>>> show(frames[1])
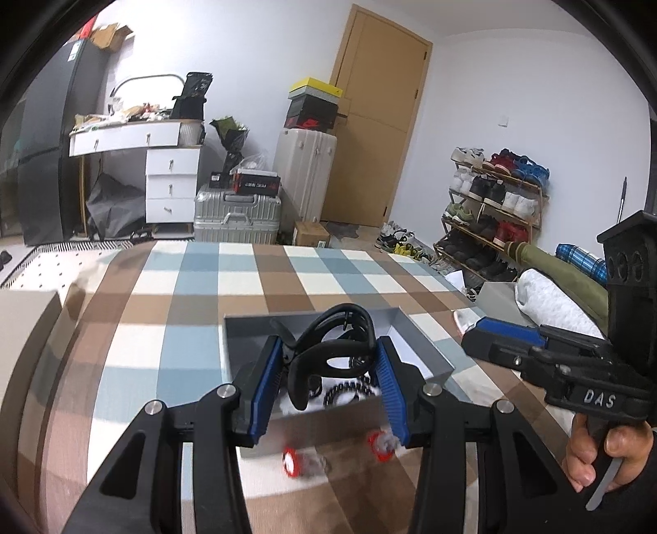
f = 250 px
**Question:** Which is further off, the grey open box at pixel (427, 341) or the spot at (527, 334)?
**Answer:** grey open box at pixel (427, 341)

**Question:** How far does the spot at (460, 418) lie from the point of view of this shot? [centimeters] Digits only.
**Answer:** 6.0

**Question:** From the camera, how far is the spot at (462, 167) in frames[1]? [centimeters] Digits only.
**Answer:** 141.4

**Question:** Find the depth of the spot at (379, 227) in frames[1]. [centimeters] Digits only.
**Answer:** 245.2

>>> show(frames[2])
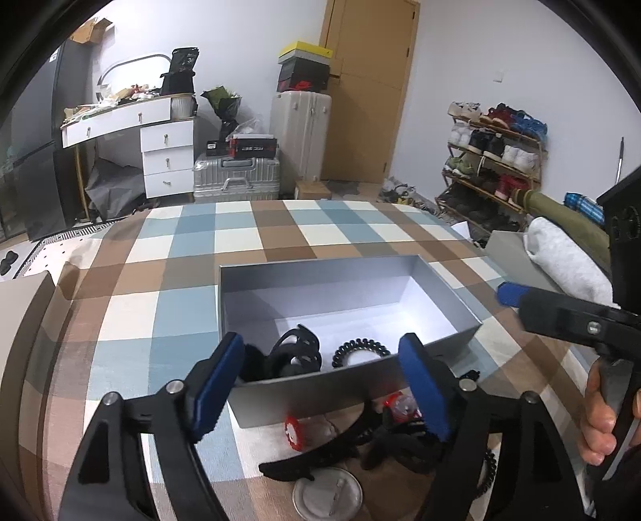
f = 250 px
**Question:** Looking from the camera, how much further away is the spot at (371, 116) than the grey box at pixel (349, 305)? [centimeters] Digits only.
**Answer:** 160.4

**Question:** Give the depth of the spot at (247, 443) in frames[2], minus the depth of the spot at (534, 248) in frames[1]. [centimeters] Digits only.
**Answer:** -22.7

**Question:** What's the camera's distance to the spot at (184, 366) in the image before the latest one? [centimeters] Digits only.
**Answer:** 20.3

